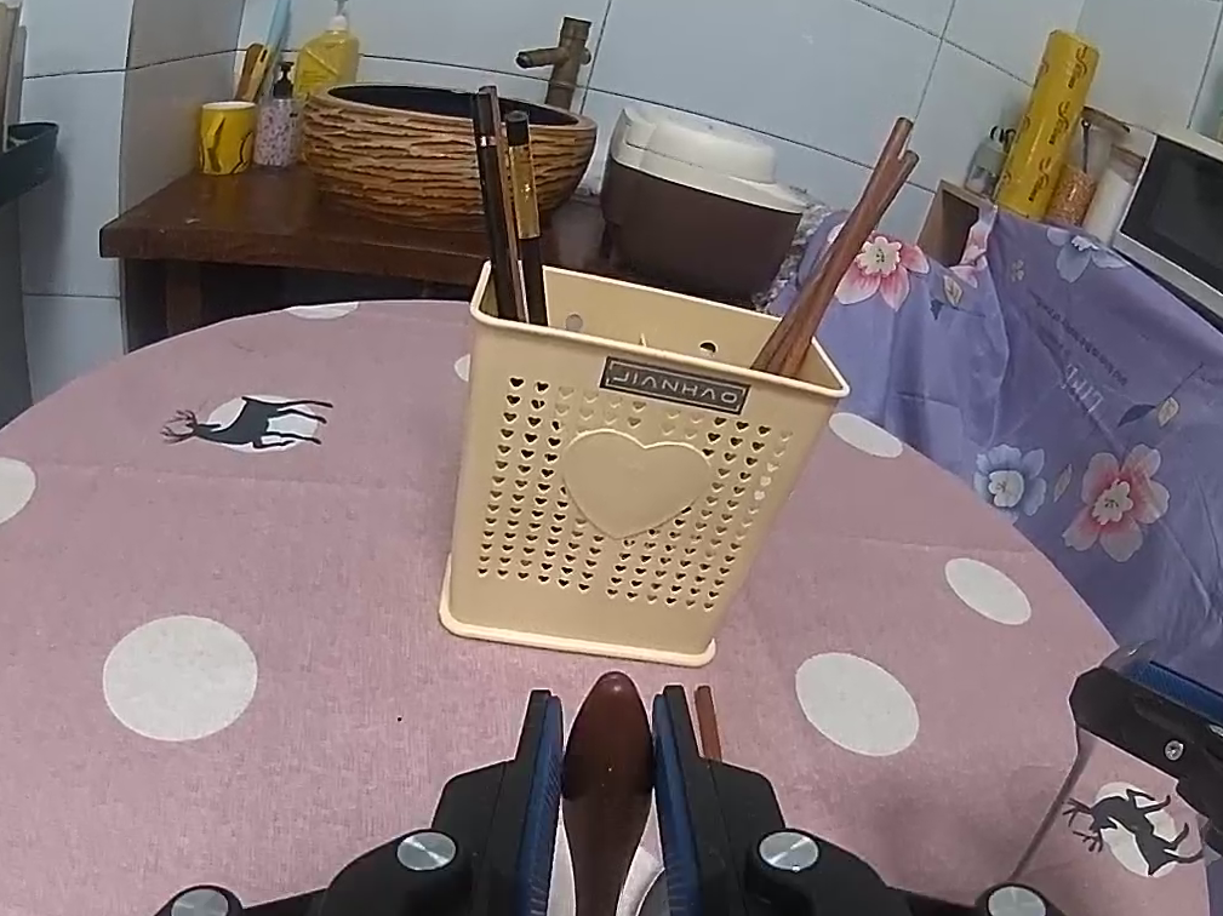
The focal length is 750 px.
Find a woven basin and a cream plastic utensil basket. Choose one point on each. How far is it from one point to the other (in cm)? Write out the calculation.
Woven basin: at (387, 153), depth ≈ 72.8 cm
Cream plastic utensil basket: at (629, 465), depth ≈ 28.2 cm
Gap in the image plane ≈ 46.2 cm
Depth gap = 72.8 − 28.2 = 44.6 cm
Total distance = √(gap in the image plane² + depth gap²) = √(46.2² + 44.6²) = 64.2 cm
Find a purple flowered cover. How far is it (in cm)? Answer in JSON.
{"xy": [1201, 514], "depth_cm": 65.6}
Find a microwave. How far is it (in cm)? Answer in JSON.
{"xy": [1195, 241], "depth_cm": 76.9}
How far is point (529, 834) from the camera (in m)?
0.081
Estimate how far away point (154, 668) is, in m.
0.272
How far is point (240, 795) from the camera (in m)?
0.241
